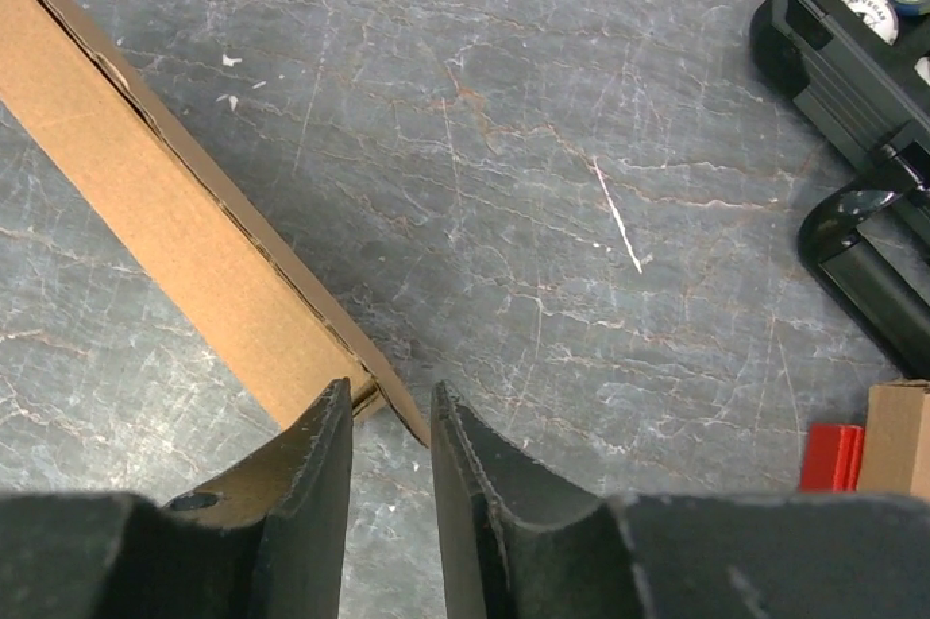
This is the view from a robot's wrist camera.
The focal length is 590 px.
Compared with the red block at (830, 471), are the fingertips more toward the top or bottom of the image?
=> The fingertips are closer to the top edge than the red block at (830, 471).
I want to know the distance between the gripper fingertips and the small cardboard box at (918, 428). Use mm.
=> I estimate 248 millimetres.
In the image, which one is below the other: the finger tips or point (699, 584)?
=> In the image, point (699, 584) is below the finger tips.
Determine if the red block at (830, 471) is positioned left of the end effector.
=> No.
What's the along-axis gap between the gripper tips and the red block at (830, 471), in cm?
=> About 3.9 centimetres along the axis.
